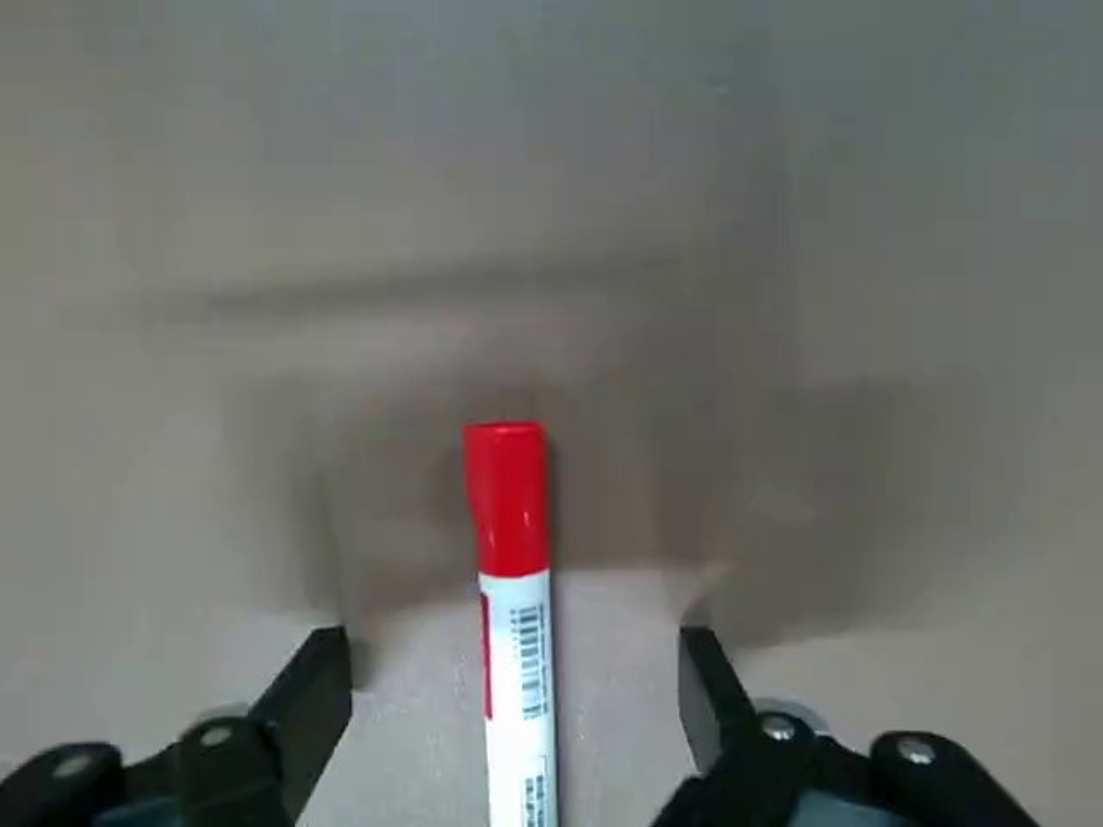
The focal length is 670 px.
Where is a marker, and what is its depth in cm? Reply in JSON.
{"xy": [507, 569], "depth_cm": 13.3}
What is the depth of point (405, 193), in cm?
14.3
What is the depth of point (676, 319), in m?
0.14
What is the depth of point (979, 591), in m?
0.14
